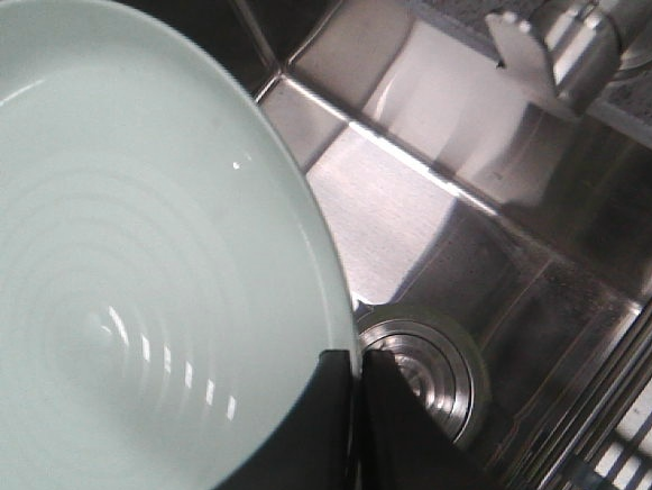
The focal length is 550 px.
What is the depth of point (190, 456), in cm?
14.7
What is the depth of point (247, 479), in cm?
6.9
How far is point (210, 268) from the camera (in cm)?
14.7
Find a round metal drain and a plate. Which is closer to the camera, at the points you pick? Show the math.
Round metal drain: at (438, 356), depth ~ 44.4 cm
Plate: at (175, 298), depth ~ 15.0 cm
Depths: 15.0 < 44.4
Closer: plate
